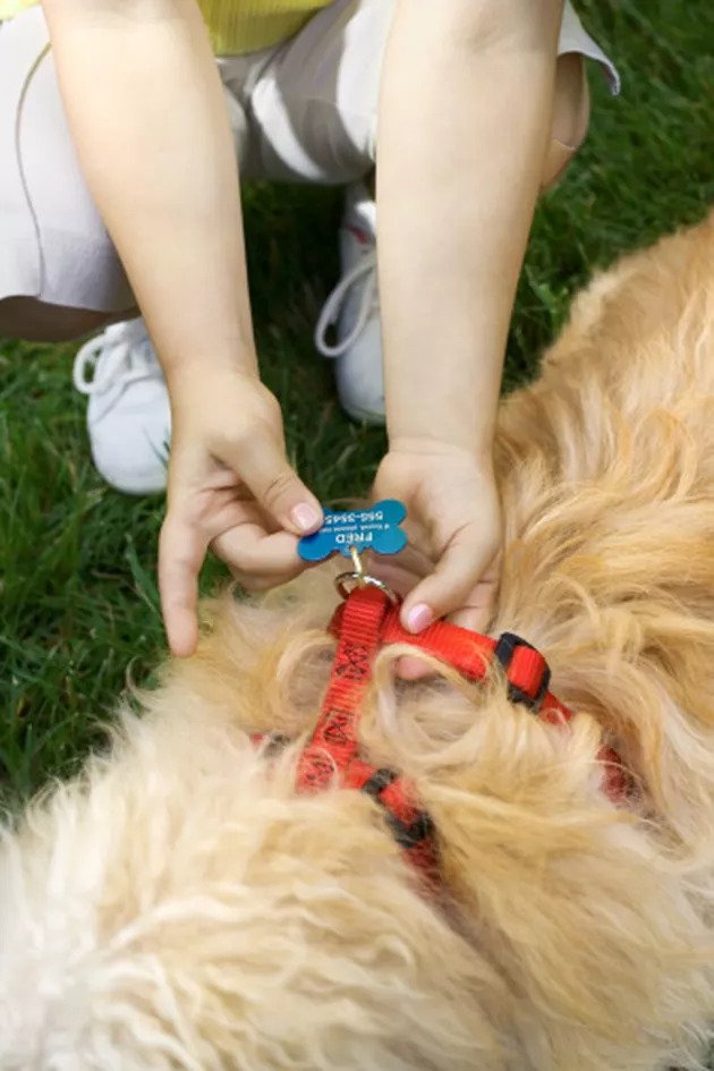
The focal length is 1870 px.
The distance between the lens and the blue bone-shaped tag at (357,532) is 0.645 meters.
Looking through the camera, the harness adjuster slider at (509,669) is about 0.609 meters away.
The estimated depth of the spot at pixel (231,768) from the camera is 0.593 meters.
Straight-line distance, the blue bone-shaped tag at (357,532) to the white sneaker at (356,313): 0.405 meters.
The distance from the camera to the metal split ring at (362,579) is 0.640 meters.
In the real scene, the harness adjuster slider at (509,669) and the metal split ring at (362,579) are separated by 0.064 meters, point to point.
The distance from the camera to the white sneaker at (356,313) is 1.031 meters.
